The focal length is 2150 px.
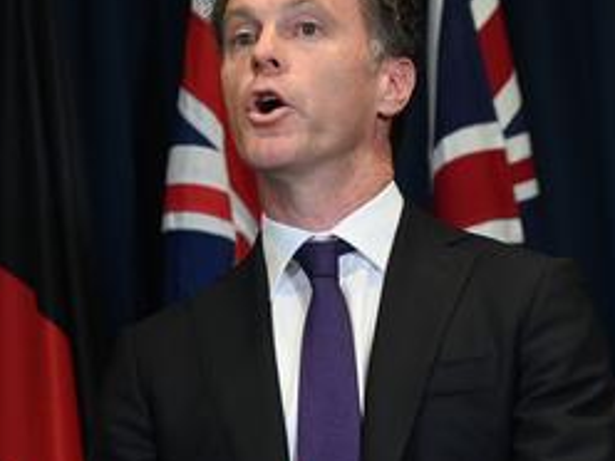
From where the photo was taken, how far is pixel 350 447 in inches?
116

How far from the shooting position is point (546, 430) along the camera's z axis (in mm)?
2935

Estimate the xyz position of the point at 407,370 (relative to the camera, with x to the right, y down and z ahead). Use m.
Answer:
(0.14, 0.19, 2.98)

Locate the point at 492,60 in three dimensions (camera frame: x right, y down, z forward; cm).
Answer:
(42, -39, 488)

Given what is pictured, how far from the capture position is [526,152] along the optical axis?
190 inches

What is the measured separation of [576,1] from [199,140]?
110 cm

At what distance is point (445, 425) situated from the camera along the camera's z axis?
9.67ft

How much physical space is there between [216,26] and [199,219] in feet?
3.61

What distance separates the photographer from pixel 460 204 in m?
4.67

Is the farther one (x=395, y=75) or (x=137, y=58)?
(x=137, y=58)

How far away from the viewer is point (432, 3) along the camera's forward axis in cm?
491

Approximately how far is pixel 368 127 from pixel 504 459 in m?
0.61

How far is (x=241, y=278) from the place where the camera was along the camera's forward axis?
3242mm

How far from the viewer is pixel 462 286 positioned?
3077mm

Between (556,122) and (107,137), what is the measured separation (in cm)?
106

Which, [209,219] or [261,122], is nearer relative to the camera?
[261,122]

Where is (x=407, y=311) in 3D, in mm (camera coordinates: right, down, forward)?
(142, 114, 3052)

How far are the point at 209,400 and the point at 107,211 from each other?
1.76 meters

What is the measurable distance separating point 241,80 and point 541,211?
5.89ft

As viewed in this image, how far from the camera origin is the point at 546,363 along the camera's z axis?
2995 millimetres

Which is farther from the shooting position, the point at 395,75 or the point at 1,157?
the point at 1,157
